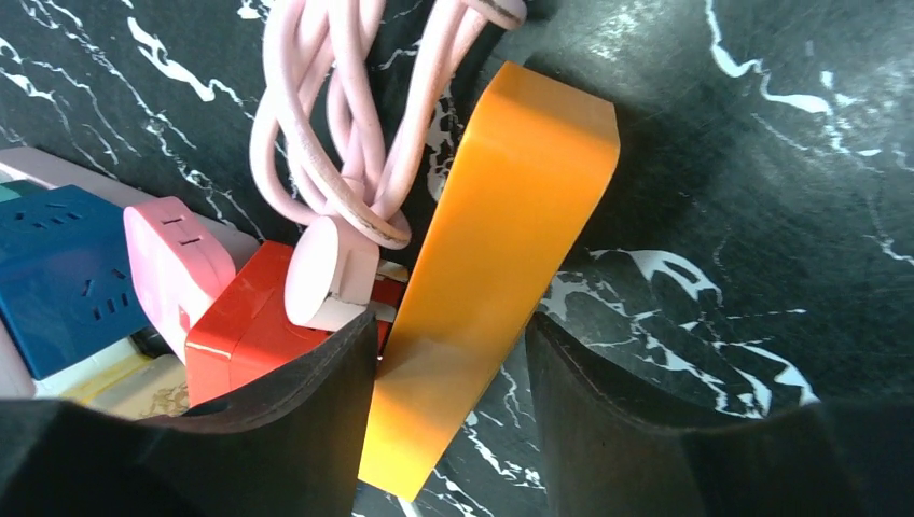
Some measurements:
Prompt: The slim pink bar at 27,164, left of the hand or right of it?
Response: left

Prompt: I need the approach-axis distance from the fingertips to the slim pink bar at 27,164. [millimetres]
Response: 136 millimetres

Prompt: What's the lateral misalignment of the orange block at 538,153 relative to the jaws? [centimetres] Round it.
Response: right 2 centimetres

